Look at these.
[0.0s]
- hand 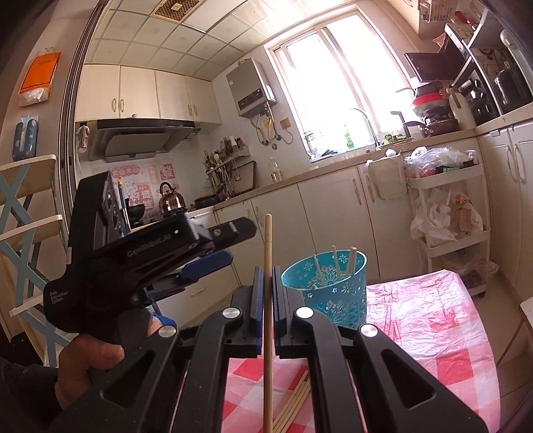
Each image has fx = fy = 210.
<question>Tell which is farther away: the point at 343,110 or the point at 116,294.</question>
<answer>point at 343,110</answer>
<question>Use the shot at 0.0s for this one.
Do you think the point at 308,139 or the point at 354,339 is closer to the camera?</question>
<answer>point at 354,339</answer>
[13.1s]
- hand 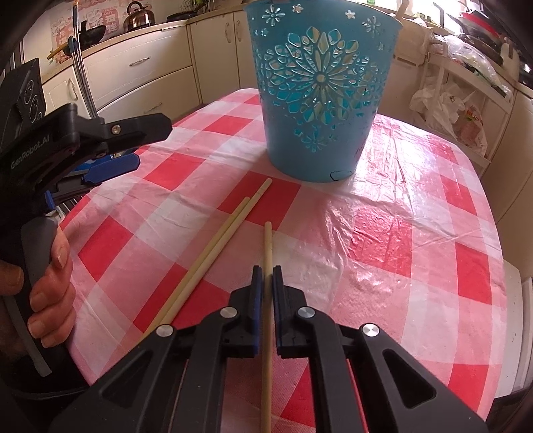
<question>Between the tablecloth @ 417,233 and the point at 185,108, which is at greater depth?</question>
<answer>point at 185,108</answer>
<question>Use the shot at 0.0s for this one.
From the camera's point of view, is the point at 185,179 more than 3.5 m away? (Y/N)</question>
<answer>N</answer>
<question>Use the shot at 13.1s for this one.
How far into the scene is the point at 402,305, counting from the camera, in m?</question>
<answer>0.11</answer>
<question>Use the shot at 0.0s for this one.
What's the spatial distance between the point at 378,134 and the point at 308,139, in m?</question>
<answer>0.63</answer>
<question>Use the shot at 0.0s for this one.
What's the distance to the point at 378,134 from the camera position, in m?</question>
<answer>1.35</answer>
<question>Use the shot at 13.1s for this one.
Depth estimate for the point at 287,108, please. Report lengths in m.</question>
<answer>0.14</answer>
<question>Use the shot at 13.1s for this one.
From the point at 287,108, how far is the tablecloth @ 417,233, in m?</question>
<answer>0.15</answer>
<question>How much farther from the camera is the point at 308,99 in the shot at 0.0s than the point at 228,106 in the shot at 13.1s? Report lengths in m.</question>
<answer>1.29</answer>
